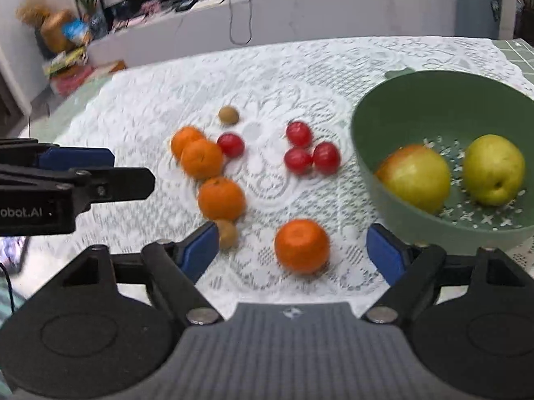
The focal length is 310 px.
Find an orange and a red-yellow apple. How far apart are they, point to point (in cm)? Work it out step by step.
Orange: pixel (302, 245), depth ≈ 21.8 cm
Red-yellow apple: pixel (416, 176), depth ≈ 22.1 cm
Difference in the image plane ≈ 10.1 cm
Depth difference = 22.1 - 21.8 = 0.3 cm
Straight-line distance = sqrt(difference in the image plane^2 + depth difference^2) = sqrt(10.1^2 + 0.3^2) = 10.1 cm
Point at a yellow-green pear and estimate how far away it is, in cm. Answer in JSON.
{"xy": [493, 168], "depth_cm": 21.2}
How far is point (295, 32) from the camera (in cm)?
158.4
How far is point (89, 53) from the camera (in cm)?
176.6
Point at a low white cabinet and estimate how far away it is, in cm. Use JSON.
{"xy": [297, 7], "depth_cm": 149.0}
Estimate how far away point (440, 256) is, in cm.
8.6
